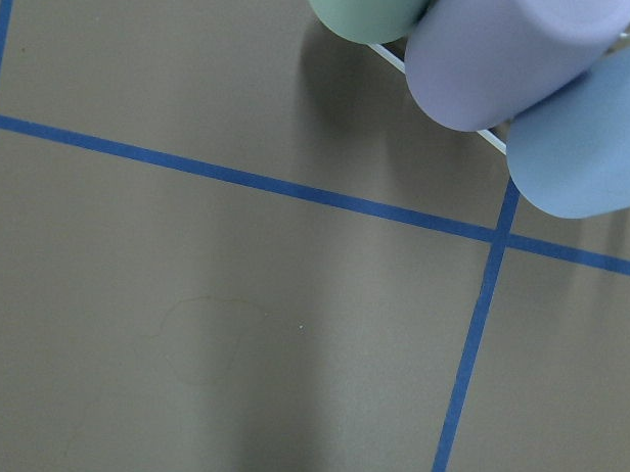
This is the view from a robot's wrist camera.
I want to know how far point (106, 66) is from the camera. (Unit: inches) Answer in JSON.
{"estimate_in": 13.6}
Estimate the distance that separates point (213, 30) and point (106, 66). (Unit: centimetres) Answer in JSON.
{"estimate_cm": 8.4}
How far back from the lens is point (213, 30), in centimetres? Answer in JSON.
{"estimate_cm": 33.9}
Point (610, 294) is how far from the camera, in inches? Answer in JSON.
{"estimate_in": 12.8}
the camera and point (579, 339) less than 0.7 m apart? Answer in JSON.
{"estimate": true}
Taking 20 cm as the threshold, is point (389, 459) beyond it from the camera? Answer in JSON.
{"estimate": true}
